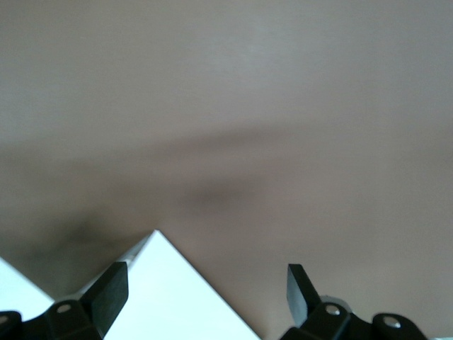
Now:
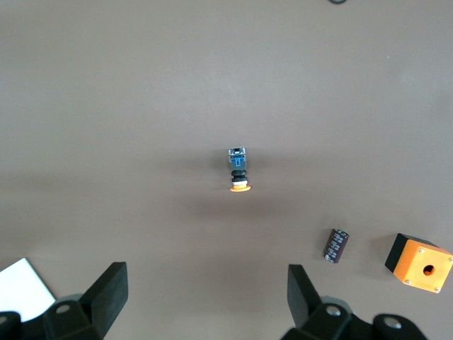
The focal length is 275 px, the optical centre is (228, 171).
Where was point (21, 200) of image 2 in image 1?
[146, 162]
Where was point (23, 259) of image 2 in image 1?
[156, 231]
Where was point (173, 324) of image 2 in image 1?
[333, 280]
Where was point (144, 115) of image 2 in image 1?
[292, 26]
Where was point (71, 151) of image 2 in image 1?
[201, 90]
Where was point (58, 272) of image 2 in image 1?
[197, 241]
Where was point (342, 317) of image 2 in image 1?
on the gripper
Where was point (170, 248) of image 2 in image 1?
[330, 194]
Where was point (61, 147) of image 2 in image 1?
[189, 87]
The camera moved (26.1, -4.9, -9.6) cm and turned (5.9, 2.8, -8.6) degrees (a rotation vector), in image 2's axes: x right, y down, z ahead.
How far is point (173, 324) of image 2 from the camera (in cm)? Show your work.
Same point in image 1: (333, 280)
Lens distortion: small
Without the rotation = (333, 280) rotated by (-5.9, -2.8, 8.6) degrees = (303, 326)
Shift in x = 303 − 173 = 130 px
Pixels from centre = 303 − 228 = 75 px
Depth = (focal length × move right − pixels from centre × move ahead) ÷ shift = (275 × 26.1 − 75 × (-9.6)) ÷ 130 = (7177.5 − (-720)) ÷ 130 = 7897.5 ÷ 130 = 60.8 cm
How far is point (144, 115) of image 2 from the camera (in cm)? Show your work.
Same point in image 1: (292, 26)
Lens distortion: small
Without the rotation = (292, 26) rotated by (-5.9, -2.8, 8.6) degrees = (293, 71)
Shift in x = 293 − 144 = 149 px
Pixels from centre = 293 − 228 = 65 px
Depth = (focal length × move right − pixels from centre × move ahead) ÷ shift = (275 × 26.1 − 65 × (-9.6)) ÷ 149 = (7177.5 − (-624)) ÷ 149 = 7801.5 ÷ 149 = 52.4 cm
